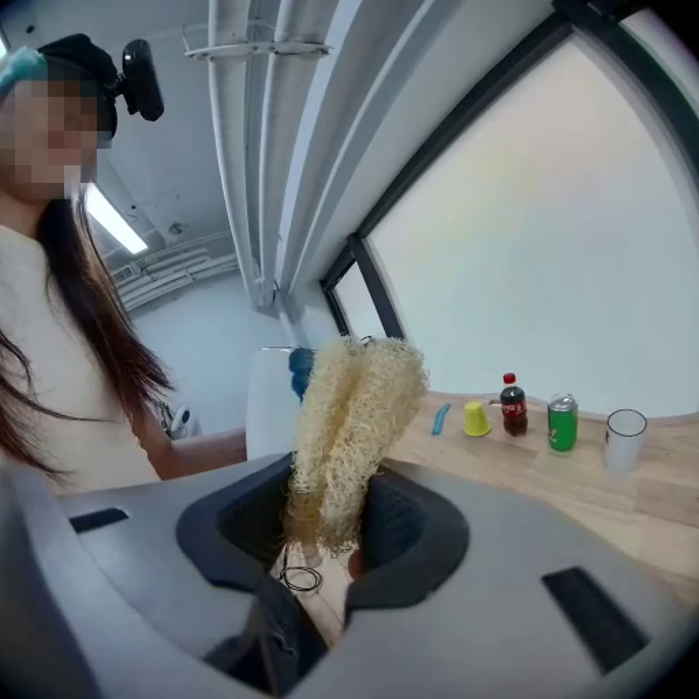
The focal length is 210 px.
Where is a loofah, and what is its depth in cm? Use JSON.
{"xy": [363, 396], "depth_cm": 8.8}
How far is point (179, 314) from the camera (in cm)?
264.3
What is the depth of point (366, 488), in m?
0.080
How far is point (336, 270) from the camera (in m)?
1.881
